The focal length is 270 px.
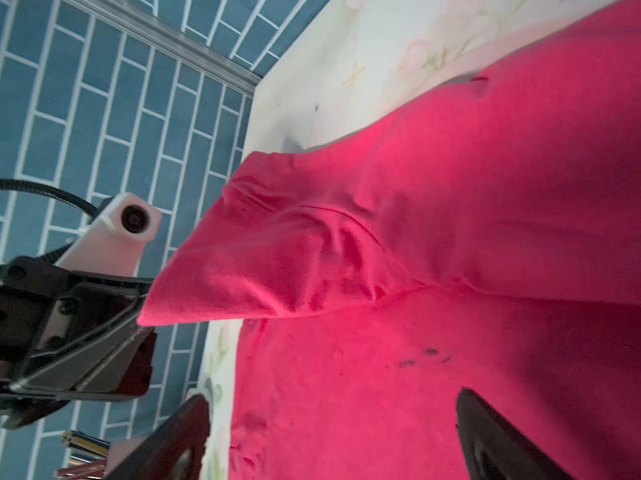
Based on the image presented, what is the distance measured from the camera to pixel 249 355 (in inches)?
11.57

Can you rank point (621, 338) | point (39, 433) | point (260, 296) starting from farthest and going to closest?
point (39, 433) > point (260, 296) > point (621, 338)

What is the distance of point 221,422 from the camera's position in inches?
14.29

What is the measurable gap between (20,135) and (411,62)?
0.549 metres

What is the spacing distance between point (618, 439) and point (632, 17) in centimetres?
12.8

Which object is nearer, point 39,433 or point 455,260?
point 455,260

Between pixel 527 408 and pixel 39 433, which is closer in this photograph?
pixel 527 408

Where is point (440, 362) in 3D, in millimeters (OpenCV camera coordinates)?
(58, 55, 126)

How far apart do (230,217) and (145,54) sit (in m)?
0.438

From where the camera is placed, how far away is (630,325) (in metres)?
0.079

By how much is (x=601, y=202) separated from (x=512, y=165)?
33 millimetres

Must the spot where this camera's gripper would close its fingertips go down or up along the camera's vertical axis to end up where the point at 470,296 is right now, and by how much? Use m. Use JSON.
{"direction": "up", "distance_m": 0.029}

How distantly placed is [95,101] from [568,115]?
1.974ft

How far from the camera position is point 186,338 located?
1.768ft

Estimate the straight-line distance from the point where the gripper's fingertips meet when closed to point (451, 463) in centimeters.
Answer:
7.1

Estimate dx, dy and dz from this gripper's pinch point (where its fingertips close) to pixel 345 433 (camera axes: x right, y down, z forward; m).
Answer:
(0.014, 0.063, 0.077)

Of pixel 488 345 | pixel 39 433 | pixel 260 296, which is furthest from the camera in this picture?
pixel 39 433

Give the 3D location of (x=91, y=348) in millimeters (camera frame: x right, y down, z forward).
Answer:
(-115, 51, 137)

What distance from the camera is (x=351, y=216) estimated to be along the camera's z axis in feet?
0.552

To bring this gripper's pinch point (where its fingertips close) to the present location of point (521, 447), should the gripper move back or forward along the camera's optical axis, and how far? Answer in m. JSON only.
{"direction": "back", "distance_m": 0.029}

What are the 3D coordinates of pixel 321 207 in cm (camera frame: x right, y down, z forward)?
(0.1, -2.0, 18.3)

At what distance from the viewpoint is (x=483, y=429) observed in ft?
0.237

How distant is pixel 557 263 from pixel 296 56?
0.383m

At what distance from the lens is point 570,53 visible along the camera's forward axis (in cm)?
9.9

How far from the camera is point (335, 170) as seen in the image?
22.3 centimetres

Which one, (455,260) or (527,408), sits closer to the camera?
(527,408)

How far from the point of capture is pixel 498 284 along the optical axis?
10.9 centimetres
